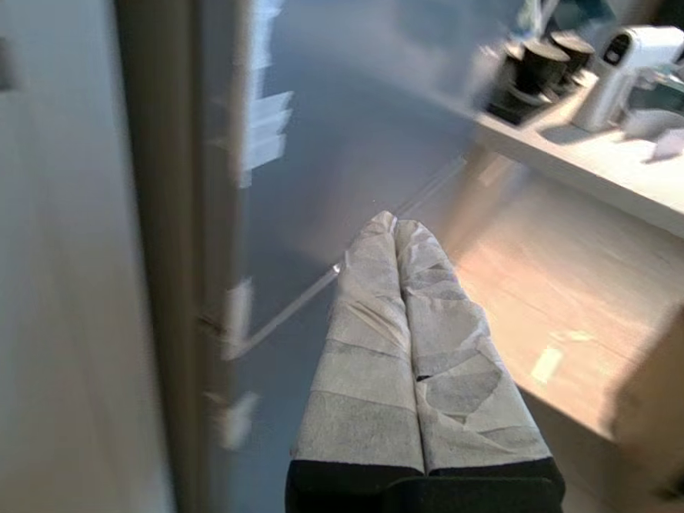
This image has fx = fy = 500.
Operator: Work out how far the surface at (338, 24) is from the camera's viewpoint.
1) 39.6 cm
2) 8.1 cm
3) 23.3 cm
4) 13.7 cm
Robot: 1
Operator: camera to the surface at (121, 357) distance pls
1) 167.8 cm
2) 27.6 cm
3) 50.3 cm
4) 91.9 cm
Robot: 3
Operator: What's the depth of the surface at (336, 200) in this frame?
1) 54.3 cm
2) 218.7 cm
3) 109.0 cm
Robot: 1
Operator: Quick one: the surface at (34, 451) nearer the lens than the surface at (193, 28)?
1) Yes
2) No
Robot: 2
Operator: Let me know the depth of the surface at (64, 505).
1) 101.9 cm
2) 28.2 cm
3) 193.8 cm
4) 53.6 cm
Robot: 4
